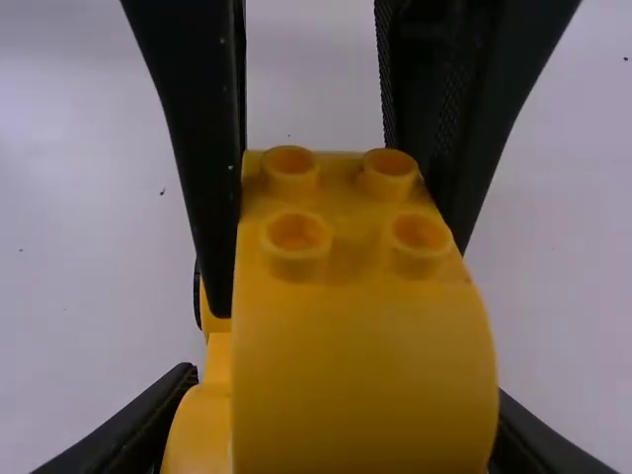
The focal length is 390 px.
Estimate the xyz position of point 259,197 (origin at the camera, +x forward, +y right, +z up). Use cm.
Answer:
(6.2, -0.9, 0.7)

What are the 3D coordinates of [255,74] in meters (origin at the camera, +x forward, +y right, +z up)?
(0.210, -0.034, 0.091)

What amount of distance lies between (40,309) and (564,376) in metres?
0.15

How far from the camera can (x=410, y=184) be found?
0.06 meters

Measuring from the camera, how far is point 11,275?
0.12 meters

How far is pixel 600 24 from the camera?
0.28 m

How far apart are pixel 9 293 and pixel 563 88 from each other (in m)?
0.27

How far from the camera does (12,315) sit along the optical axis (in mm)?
114

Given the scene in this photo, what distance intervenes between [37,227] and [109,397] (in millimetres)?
73

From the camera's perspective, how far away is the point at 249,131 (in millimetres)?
177

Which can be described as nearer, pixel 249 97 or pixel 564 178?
pixel 564 178

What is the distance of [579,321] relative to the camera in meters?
0.12

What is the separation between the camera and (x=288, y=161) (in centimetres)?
6.6

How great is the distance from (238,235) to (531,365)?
98 millimetres

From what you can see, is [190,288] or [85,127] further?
[85,127]

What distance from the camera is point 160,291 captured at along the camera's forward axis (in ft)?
0.40

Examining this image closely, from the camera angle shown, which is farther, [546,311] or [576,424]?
[546,311]

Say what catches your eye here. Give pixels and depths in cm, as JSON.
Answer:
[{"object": "yellow block", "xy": [360, 345], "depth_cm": 4.6}]
